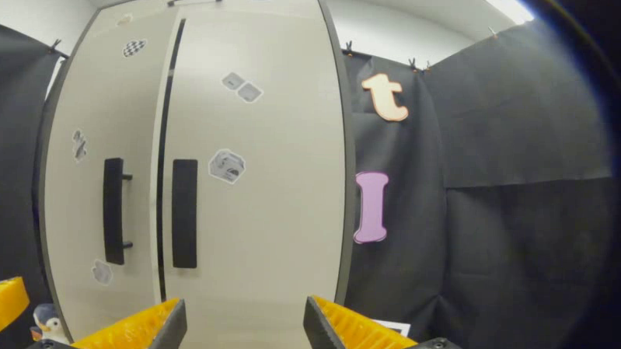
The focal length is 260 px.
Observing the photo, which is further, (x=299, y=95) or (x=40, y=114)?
(x=40, y=114)

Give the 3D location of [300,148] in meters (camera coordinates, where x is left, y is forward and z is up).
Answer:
(0.013, 0.337, 0.041)

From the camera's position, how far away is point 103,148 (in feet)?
0.868

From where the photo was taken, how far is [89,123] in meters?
0.263

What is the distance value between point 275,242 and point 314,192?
0.304 ft

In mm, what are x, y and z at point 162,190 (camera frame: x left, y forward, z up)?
(187, 275, -20)

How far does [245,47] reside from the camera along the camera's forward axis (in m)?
0.333

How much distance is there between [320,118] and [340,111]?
0.036 m

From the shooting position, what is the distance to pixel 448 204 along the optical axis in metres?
1.041

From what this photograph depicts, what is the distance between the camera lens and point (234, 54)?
0.326 m

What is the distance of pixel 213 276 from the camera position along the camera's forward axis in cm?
28.4

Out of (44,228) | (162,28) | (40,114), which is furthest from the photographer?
(40,114)

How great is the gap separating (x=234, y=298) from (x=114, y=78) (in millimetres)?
435

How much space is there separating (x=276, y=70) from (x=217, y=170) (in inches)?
7.57

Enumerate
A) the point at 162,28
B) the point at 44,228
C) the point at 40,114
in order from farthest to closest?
the point at 40,114
the point at 162,28
the point at 44,228

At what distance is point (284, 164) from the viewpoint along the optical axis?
1.075 ft

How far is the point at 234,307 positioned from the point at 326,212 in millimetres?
200

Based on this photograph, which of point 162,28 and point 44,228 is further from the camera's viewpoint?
point 162,28

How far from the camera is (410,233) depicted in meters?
0.987

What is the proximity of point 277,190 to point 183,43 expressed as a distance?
0.302 meters

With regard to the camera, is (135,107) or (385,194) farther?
(385,194)

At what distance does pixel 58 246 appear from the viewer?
0.722 ft

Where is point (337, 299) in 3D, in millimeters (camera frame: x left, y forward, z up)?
(-53, 333, -209)
